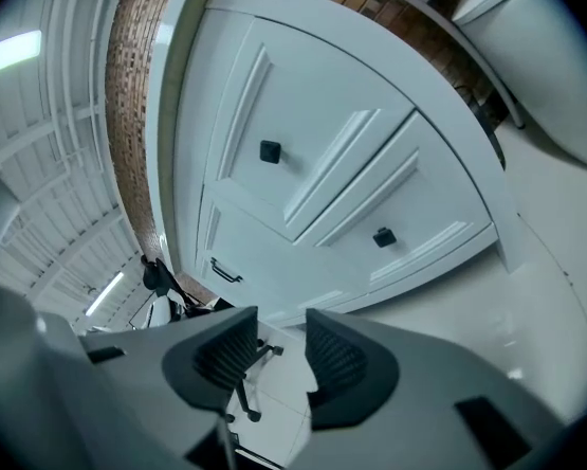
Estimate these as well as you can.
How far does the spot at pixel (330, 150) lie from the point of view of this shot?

187 millimeters

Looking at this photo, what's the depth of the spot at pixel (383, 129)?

149 millimeters

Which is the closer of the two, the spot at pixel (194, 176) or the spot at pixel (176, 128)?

the spot at pixel (176, 128)

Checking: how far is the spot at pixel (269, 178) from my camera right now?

241 millimeters

